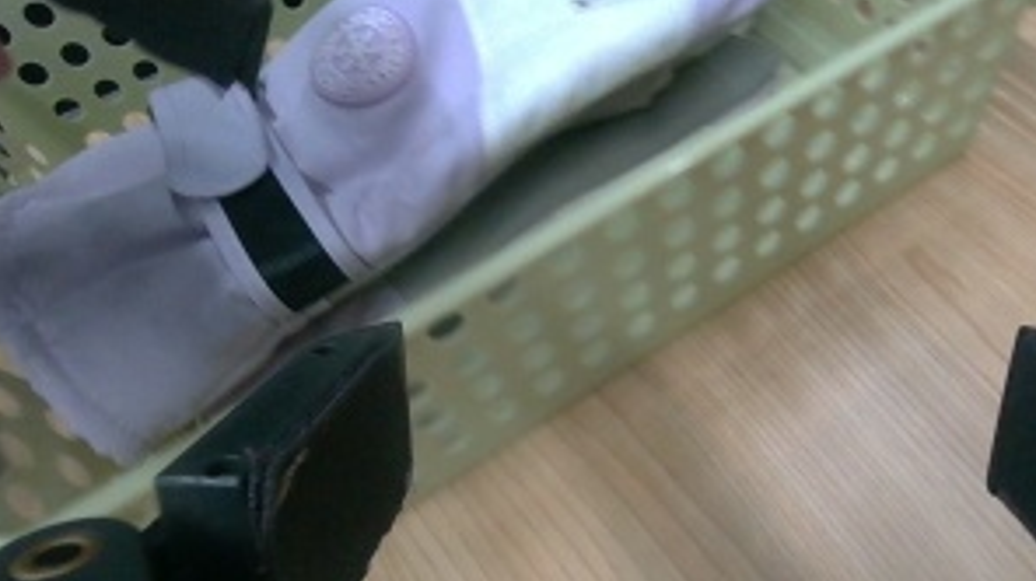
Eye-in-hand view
A grasp on the round embossed lilac badge requires a jaw opening of about 0.030 m.
From the lens, the round embossed lilac badge is about 0.206 m away.
